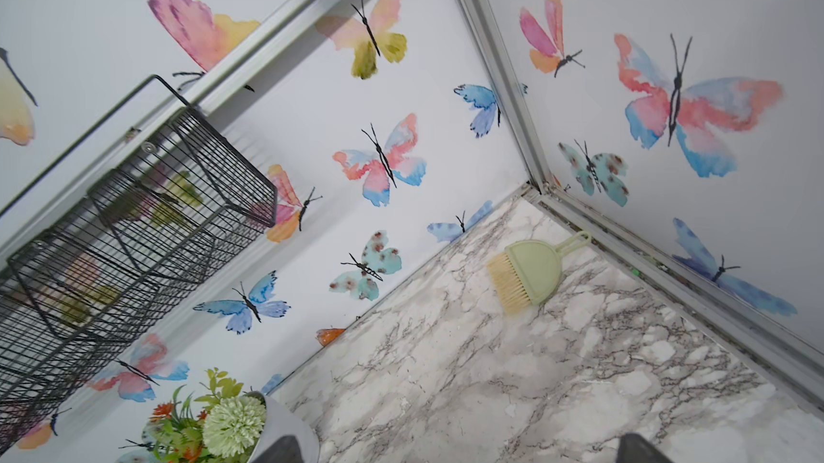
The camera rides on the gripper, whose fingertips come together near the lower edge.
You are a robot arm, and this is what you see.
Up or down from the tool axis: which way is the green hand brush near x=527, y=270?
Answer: down
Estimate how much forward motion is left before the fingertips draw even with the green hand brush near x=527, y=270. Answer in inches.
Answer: 15 inches
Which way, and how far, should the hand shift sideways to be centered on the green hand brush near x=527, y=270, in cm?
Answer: 11 centimetres right
